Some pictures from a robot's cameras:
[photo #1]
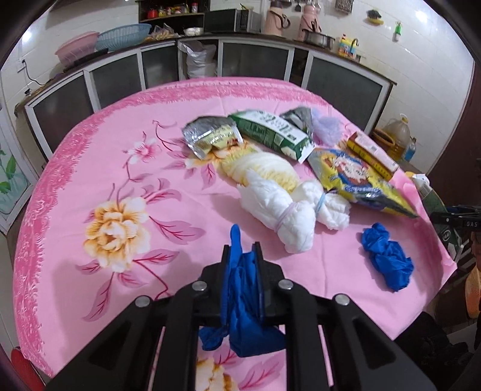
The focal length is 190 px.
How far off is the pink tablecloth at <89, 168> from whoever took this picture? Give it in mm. 226 millimeters.
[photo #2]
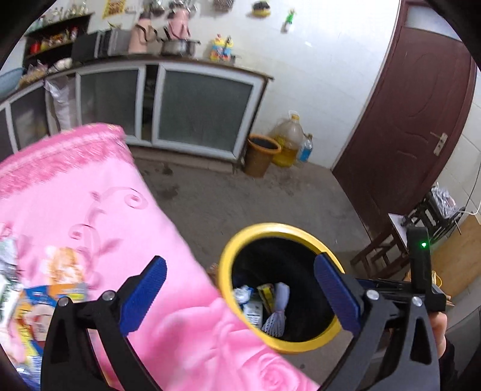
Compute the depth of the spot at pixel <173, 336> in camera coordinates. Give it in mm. 154 millimeters.
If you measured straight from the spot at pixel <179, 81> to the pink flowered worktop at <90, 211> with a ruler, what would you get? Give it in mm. 960 millimeters.
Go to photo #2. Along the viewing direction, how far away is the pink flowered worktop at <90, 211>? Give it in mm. 228 millimeters.
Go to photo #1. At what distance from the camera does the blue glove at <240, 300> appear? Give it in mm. 82 millimeters.
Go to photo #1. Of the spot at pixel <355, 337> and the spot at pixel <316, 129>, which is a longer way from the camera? The spot at pixel <316, 129>.
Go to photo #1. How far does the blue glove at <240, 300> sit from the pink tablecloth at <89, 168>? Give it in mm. 307 millimeters.
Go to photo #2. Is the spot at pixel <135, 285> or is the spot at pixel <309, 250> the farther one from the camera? The spot at pixel <309, 250>.
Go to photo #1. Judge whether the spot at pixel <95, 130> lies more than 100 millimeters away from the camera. Yes.
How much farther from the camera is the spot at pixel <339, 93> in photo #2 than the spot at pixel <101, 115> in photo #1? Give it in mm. 1024 millimeters.
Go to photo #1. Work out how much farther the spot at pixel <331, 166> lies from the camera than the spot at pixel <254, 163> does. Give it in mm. 49 millimeters.
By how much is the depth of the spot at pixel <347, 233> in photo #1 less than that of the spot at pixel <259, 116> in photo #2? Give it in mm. 1373 millimeters.
